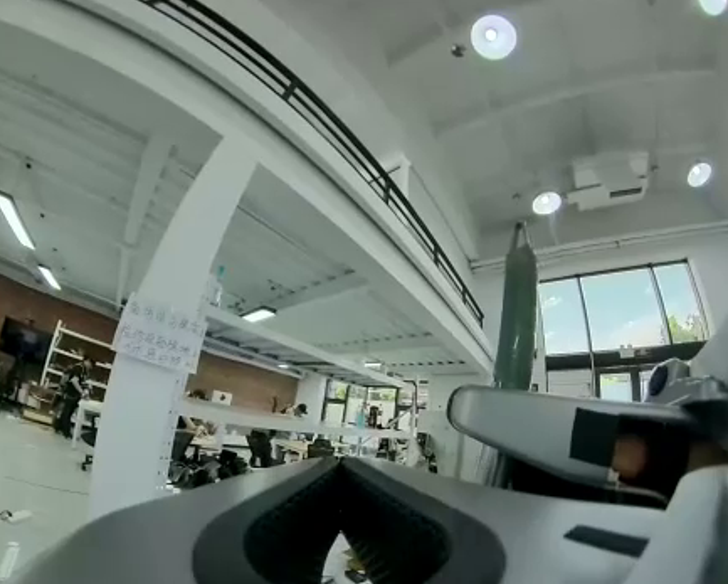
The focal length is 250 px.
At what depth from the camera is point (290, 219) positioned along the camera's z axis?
1638 mm

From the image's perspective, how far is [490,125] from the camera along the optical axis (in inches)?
152.61

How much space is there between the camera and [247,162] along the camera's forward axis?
3.889ft

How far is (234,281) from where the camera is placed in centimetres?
309.8

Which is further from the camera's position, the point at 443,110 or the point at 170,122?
the point at 443,110

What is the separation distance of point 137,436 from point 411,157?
4589 millimetres

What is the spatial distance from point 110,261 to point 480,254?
7.30 meters

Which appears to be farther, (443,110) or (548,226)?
(548,226)

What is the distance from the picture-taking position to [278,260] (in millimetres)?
2572

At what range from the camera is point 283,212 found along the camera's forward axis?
5.218 feet

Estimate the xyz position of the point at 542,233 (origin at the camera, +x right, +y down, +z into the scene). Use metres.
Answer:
(3.974, -1.418, 5.181)

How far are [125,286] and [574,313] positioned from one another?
829.7 cm

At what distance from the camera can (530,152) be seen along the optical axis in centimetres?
408.2

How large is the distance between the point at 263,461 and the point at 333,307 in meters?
2.84

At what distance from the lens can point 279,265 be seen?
8.713ft

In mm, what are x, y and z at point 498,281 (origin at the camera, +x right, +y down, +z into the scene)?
(3120, -299, 5650)

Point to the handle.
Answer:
(516, 325)

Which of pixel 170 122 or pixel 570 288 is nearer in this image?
pixel 170 122
